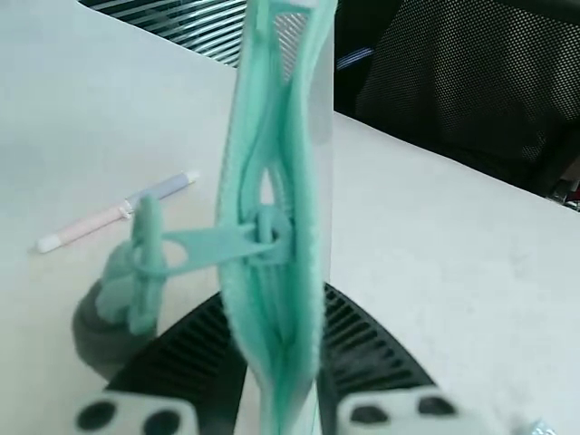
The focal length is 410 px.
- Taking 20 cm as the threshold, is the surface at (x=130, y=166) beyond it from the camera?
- yes
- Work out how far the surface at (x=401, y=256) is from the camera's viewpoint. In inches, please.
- 13.8 in
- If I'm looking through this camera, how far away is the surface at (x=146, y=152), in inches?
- 15.0 in
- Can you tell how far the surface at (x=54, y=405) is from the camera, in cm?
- 22.8 cm
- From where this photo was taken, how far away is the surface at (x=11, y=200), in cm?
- 32.0 cm
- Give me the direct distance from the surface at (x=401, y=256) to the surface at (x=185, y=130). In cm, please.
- 24.4 cm
